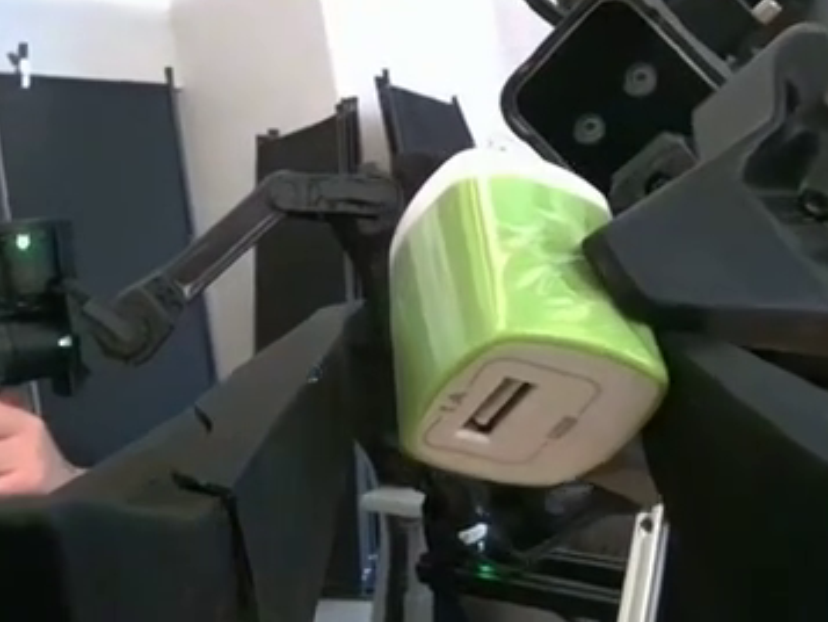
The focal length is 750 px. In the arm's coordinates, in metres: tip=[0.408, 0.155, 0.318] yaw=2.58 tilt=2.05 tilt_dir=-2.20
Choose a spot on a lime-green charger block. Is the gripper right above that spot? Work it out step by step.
Lime-green charger block: at (527, 367)
Where the gripper would land: (502, 338)
Gap right in the picture ≈ 0.001 m
Gap up in the picture ≈ -0.015 m
Picture right, in the arm's axes = (cos(yaw), sin(yaw)) = (cos(2.58), sin(2.58)) = (-0.846, 0.533)
Picture up, in the arm's axes = (-sin(yaw), cos(yaw)) = (-0.533, -0.846)
Move = gap right × picture right + gap up × picture up = 0.001 × (-0.846, 0.533) + (-0.015) × (-0.533, -0.846) = (0.007, 0.013) m
Goal = tip + move = (0.408, 0.155) + (0.007, 0.013) = (0.415, 0.168) m
Distance to move = √(0.007² + 0.013²) = 0.015 m
Lined up (within 0.02 m)? 0.015 < 0.02, so yes
